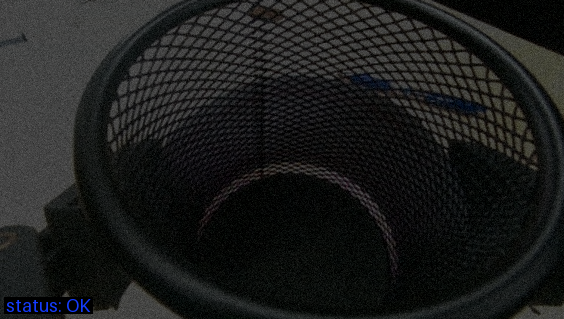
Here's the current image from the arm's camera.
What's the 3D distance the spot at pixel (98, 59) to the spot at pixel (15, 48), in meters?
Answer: Roughly 0.095 m.
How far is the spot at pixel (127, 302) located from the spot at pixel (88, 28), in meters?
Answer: Roughly 0.338 m.
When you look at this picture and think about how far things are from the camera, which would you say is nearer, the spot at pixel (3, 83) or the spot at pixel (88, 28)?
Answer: The spot at pixel (3, 83).
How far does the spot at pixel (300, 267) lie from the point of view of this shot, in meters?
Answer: Roughly 0.135 m.
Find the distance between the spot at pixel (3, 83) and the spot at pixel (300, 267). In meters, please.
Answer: Roughly 0.339 m.
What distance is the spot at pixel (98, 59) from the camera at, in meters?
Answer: Roughly 0.335 m.
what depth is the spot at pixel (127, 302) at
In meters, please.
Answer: Roughly 0.180 m.
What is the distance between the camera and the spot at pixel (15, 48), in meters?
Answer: Roughly 0.343 m.
